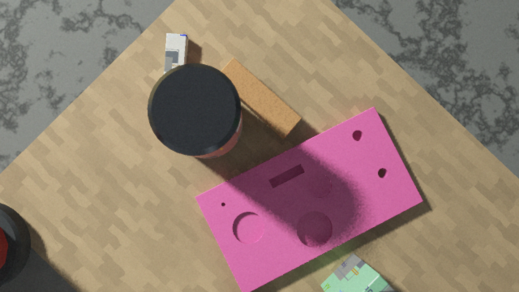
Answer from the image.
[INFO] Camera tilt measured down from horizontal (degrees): 86 degrees
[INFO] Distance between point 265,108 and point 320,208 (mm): 118 millimetres
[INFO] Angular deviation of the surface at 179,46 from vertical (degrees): 90 degrees
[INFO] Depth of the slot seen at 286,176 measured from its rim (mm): 9 millimetres
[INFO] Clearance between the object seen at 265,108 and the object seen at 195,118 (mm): 4 millimetres
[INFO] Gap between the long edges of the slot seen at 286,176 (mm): 10 millimetres
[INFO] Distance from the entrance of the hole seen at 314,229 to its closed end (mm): 8 millimetres
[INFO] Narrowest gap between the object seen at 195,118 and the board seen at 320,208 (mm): 26 millimetres
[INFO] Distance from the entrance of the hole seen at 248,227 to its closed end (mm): 4 millimetres
